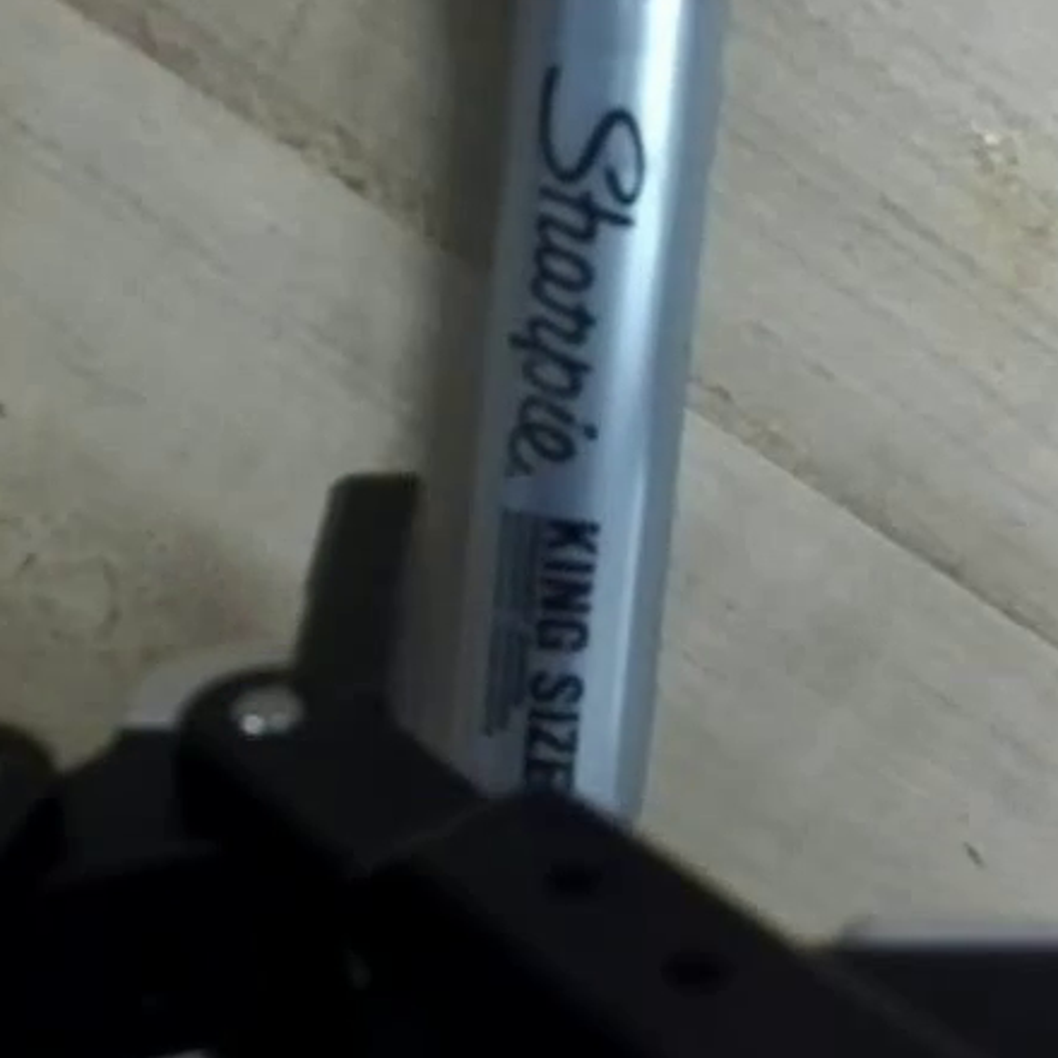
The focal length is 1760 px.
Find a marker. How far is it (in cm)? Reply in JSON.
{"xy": [527, 676], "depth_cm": 17.2}
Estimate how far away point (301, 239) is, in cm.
18.3
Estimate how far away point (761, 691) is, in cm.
19.5
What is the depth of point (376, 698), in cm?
12.2
